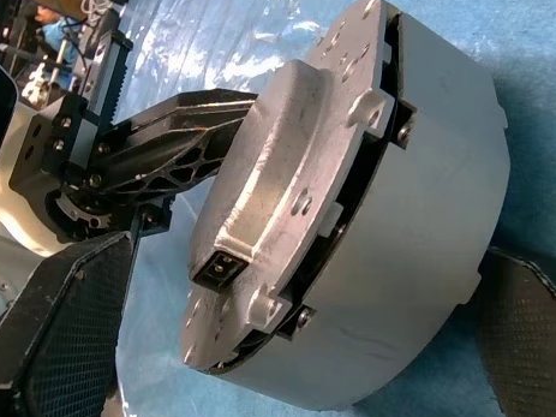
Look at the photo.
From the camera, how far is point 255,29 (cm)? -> 25.9cm, roughly.
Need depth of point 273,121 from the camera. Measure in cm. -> It's 8.9cm away.
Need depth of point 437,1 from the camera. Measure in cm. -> Looks like 14.0cm.
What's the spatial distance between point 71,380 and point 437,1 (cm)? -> 13.5cm
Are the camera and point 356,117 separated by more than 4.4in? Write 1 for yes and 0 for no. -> 0
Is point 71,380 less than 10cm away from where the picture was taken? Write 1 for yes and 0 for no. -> 1
